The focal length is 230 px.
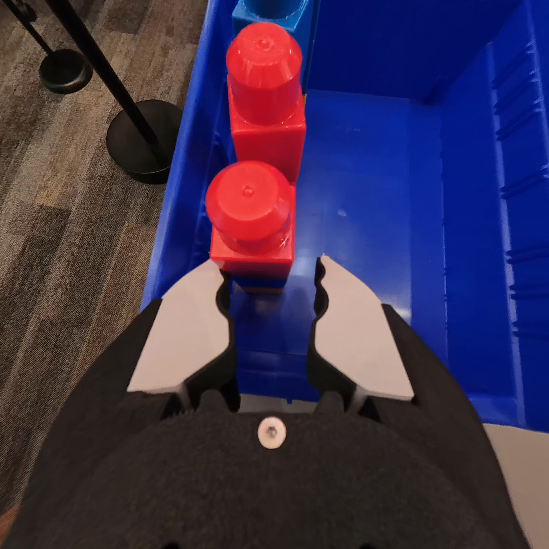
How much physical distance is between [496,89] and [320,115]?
0.137 metres

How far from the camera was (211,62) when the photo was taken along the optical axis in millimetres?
126

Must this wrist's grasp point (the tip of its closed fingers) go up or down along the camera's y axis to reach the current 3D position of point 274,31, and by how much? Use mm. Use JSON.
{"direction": "up", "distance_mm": 74}

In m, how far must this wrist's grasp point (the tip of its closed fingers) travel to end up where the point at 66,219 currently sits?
1.270

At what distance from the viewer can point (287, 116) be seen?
9.3cm

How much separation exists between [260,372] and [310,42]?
0.219 metres

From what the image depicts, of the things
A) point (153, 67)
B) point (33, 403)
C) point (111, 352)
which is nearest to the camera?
point (111, 352)

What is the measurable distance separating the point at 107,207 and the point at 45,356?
0.647 metres

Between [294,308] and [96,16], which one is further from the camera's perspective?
[96,16]

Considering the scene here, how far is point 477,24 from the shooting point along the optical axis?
0.175 m

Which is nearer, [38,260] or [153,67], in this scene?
[38,260]

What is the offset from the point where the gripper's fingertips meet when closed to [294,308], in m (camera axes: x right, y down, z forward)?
(0.017, 0.039, 0.052)

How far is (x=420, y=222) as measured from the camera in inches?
8.28

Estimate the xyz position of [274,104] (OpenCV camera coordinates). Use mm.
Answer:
(0, -63, 86)

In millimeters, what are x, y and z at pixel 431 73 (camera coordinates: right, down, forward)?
(143, -184, 210)

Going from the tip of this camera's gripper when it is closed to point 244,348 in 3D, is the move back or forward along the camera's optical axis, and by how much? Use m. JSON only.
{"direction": "forward", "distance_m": 0.043}

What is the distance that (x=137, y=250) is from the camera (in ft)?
3.214

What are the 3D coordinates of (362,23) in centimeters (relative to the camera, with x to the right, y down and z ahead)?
(7.1, -20.0, 18.4)

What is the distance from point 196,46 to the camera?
1177mm

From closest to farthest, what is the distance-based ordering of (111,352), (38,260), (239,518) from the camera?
(239,518) → (111,352) → (38,260)

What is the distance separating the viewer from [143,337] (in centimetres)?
7.5

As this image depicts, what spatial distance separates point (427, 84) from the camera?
0.220m

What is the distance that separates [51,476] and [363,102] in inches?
12.44

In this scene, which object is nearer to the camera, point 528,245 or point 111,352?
point 111,352

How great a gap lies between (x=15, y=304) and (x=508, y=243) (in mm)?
1444

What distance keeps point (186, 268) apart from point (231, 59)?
8.8cm

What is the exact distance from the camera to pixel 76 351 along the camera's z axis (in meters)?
0.901
